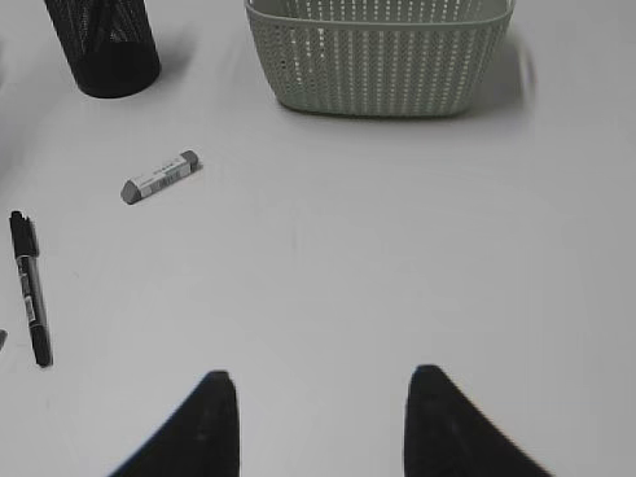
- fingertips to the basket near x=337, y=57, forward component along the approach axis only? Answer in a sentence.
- Along where the gripper points, the separation between its tips and the basket near x=337, y=57 is 42.3 cm.
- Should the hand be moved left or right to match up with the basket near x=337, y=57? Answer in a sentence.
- Relative to the end effector, the basket near x=337, y=57 falls on the right.
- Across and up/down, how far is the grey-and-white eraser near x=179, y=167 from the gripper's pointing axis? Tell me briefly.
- The gripper should go 10.5 cm left and 4.6 cm down.
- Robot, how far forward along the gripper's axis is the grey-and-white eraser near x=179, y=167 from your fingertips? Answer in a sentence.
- In the gripper's forward direction, the gap from the tips to the grey-and-white eraser near x=179, y=167 measures 38.9 cm.
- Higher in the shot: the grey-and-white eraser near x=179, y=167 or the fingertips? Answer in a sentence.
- The grey-and-white eraser near x=179, y=167 is higher in the shot.
